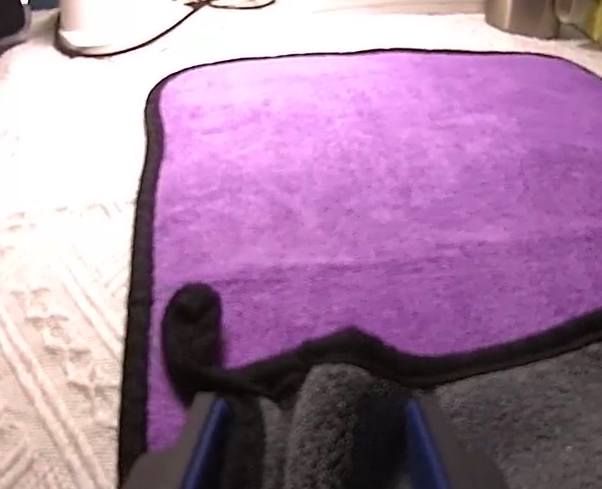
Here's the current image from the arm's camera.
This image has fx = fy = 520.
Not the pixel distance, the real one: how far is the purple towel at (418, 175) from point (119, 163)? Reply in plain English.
~134 mm
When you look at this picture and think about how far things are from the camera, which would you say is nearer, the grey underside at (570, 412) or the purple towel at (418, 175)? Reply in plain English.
The grey underside sits closer.
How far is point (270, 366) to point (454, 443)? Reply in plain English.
Best guess: 61 mm.
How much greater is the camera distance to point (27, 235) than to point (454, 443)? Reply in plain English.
That's about 100 mm.
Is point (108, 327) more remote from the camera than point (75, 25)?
Nope
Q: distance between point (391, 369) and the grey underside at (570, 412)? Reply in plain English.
51 mm
